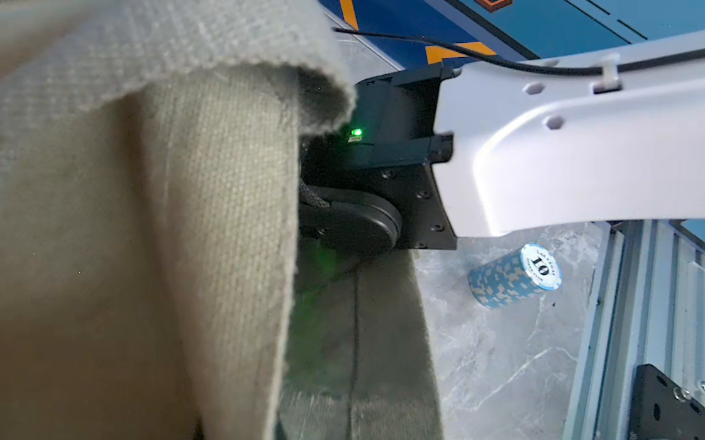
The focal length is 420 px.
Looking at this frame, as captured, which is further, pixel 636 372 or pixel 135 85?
pixel 636 372

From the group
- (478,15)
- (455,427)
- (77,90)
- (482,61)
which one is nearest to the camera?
(77,90)

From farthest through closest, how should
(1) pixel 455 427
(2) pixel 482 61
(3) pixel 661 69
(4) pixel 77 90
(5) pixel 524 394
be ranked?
(5) pixel 524 394 → (1) pixel 455 427 → (2) pixel 482 61 → (3) pixel 661 69 → (4) pixel 77 90

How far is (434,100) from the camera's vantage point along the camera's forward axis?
0.703ft

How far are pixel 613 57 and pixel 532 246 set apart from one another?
0.952 ft

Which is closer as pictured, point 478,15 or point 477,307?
point 477,307

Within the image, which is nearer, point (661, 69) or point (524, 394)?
point (661, 69)

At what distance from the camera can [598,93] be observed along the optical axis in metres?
0.176

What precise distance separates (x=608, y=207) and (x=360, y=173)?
0.088 meters

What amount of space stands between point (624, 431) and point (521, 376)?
0.106m

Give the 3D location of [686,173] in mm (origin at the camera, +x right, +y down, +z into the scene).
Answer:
(102, -16, 167)

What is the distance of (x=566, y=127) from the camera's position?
0.168 m

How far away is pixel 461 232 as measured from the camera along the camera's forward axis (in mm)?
204

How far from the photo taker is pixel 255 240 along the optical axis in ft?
0.220

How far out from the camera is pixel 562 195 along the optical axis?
0.597ft

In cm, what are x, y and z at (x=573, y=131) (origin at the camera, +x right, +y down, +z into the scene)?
(7.2, -3.0, 16.7)

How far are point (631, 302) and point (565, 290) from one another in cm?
8.9

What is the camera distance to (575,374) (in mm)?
505

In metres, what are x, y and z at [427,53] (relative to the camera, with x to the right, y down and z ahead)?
(0.102, -0.228, 0.639)

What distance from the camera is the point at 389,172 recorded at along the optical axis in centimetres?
18.8

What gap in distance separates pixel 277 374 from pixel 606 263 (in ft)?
2.014

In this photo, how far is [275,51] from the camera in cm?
5.7

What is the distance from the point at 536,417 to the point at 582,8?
1.353 feet
